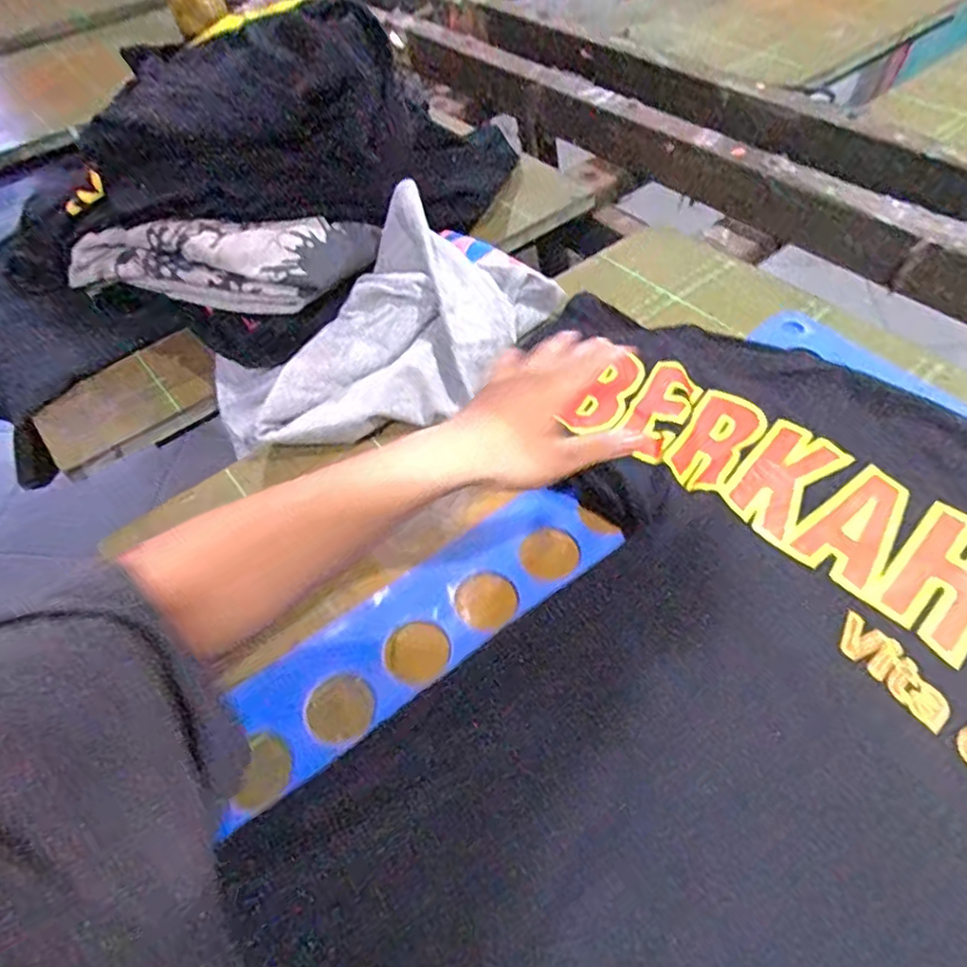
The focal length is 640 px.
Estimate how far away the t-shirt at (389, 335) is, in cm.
50.7
